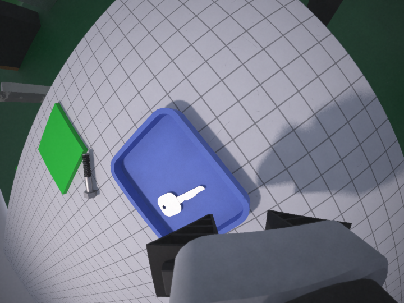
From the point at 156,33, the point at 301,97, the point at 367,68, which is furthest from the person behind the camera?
the point at 367,68

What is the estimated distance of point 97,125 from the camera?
0.672 ft

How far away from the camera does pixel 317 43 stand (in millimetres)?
131

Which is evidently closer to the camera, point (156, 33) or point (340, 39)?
point (156, 33)

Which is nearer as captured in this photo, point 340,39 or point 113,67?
point 113,67

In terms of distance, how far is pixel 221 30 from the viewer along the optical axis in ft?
0.503

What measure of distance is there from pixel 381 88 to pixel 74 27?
2537 mm

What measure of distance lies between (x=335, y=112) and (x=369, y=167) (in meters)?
0.062

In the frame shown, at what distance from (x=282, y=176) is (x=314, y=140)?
0.134 feet

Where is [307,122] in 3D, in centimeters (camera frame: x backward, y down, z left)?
(-14.4, -2.5, -8.8)

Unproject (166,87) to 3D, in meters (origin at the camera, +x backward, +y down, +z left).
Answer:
(-0.175, -0.061, 0.033)

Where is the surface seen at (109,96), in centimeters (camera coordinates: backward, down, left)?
(-19.5, -6.2, 10.5)

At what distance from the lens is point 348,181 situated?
138 millimetres

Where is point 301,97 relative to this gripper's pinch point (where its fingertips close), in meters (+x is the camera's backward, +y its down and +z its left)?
(-0.020, -0.093, -0.057)

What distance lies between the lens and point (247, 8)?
143 mm

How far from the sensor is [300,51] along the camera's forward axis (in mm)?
137

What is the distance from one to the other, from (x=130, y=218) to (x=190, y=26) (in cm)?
21.7

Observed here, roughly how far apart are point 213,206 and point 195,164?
4.2 cm

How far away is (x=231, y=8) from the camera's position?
147 mm

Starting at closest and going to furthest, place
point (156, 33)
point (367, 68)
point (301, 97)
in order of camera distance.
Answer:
point (301, 97), point (156, 33), point (367, 68)

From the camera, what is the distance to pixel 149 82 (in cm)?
17.9

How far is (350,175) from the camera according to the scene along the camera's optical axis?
0.450 ft

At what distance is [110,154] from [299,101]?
20.0cm

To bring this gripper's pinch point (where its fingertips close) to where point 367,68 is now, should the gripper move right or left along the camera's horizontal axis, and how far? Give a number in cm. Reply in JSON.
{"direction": "right", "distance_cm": 96.3}

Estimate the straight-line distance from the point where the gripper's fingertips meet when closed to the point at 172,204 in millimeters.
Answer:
80
